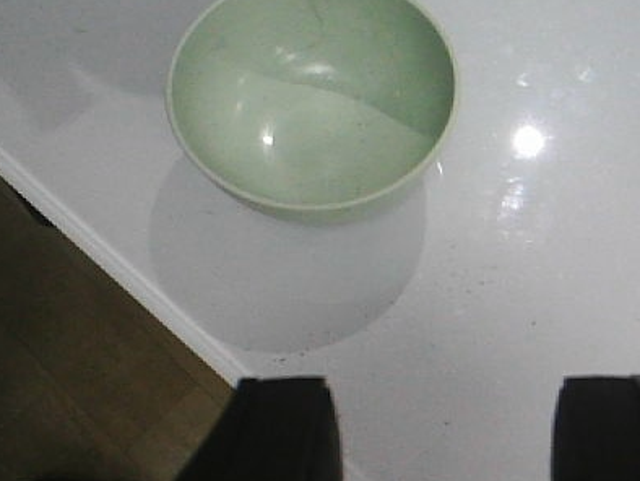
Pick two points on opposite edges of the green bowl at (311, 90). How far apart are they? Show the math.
Real span: about 13.0 cm
Edge pixels: (189, 30), (434, 153)
Span in the image = sqrt((434 - 189)^2 + (153 - 30)^2) = 274 px
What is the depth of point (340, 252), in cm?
39.9
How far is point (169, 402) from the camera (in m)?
1.08
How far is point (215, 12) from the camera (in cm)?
38.8
